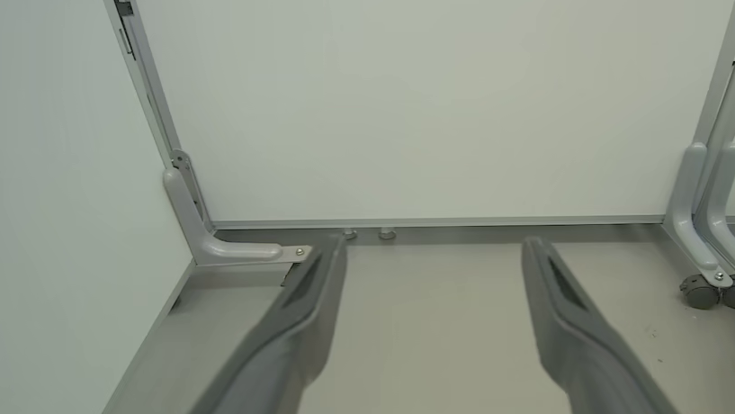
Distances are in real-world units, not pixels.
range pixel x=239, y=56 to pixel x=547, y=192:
0.603m.
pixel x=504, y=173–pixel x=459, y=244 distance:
0.195m.
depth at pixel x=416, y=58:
0.727m.
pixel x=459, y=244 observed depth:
0.927m.
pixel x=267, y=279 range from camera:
0.888m.
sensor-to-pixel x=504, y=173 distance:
0.814m.
